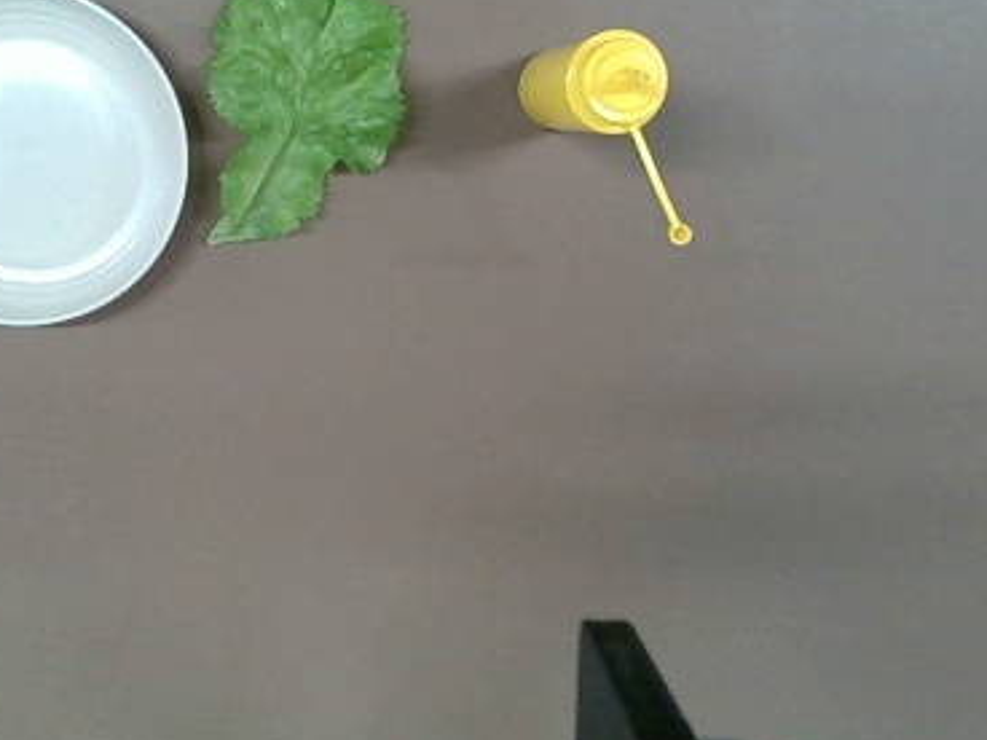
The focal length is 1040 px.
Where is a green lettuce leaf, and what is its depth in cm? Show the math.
Pixel: (307, 46)
Endpoints: (215, 108), (403, 108)
Size in pixels = 403 − 215 = 188 px
Actual size ≈ 10.9 cm
Distance from the camera = focal length × actual size / size in pixels = 1040 × 10.9 / 188 = 60.3 cm
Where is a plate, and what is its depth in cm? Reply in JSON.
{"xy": [14, 127], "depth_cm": 61.5}
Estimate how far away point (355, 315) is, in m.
0.638
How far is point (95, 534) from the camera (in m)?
0.658
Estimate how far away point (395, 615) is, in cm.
66.6
